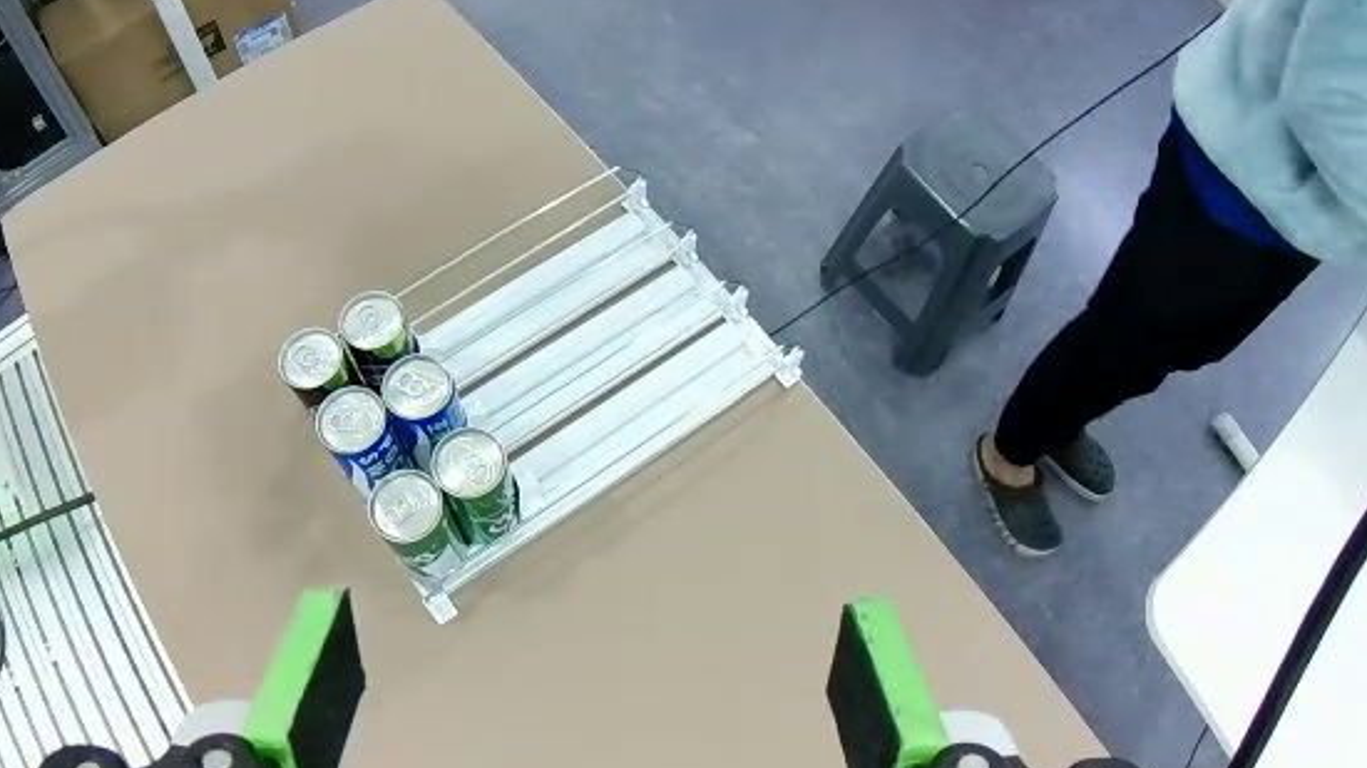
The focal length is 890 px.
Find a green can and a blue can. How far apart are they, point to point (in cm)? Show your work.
Green can: pixel (468, 458), depth ≈ 60.7 cm
Blue can: pixel (351, 418), depth ≈ 62.0 cm
Offset in the image plane ≈ 8.9 cm
Depth offset = 62.0 − 60.7 = 1.3 cm
Distance = √(offset in the image plane² + depth offset²) = √(8.9² + 1.3²) = 9.0 cm
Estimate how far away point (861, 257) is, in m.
1.855
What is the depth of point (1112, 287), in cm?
109.4
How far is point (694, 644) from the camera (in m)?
0.682
